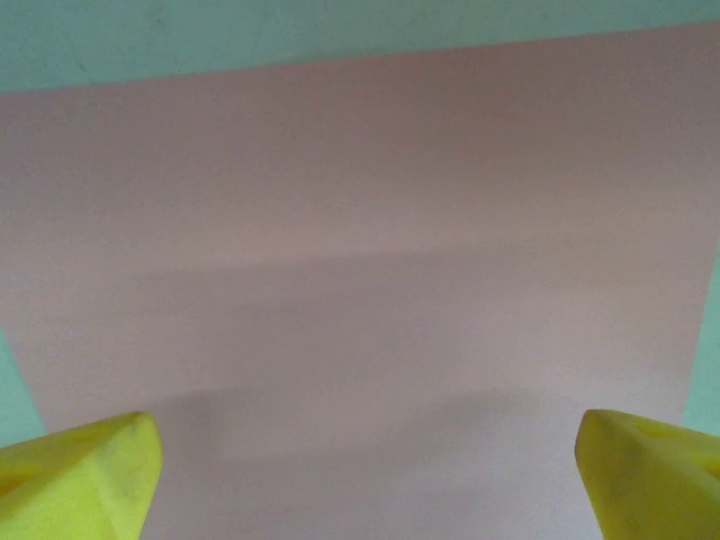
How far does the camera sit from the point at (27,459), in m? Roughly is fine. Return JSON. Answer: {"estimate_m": 0.07}
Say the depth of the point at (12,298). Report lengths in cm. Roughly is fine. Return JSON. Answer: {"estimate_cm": 12}
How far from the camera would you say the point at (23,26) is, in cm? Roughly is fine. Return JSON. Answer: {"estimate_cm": 10}
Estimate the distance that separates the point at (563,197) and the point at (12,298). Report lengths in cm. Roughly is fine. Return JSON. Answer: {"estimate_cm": 15}
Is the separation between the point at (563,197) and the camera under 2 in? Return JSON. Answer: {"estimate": false}
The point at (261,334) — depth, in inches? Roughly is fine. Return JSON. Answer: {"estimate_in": 5}
